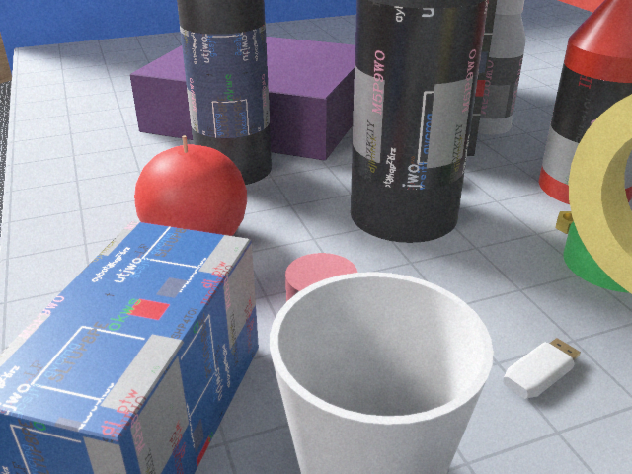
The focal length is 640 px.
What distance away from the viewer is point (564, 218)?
433 mm

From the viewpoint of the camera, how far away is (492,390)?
31.4 centimetres

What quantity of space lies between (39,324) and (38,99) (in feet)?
1.526

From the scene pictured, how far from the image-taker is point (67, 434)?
20.9cm

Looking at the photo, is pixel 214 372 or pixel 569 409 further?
pixel 569 409

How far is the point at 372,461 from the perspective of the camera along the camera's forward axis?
208 millimetres

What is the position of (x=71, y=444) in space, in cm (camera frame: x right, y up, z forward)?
(-8.1, -6.9, 21.2)

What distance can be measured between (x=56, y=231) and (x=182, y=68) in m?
0.197

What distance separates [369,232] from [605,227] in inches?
6.28

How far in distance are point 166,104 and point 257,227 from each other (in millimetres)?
177

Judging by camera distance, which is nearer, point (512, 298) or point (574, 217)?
point (574, 217)

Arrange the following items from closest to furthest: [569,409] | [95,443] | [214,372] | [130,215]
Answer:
1. [95,443]
2. [214,372]
3. [569,409]
4. [130,215]

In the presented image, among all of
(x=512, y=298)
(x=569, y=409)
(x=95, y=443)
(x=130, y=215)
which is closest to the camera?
(x=95, y=443)

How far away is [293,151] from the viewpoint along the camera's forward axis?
0.532 meters

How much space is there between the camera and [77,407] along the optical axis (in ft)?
0.703

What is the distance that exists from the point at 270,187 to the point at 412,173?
0.435ft

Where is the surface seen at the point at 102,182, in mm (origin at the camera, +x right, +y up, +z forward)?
(-166, 42, 497)

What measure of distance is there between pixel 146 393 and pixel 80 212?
0.272 meters

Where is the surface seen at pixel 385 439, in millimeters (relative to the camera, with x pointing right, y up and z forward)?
(22, -63, 199)

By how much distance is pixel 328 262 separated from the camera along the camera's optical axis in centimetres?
34.6

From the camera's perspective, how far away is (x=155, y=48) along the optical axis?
78.9 centimetres

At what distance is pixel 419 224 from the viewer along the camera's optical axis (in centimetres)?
41.7
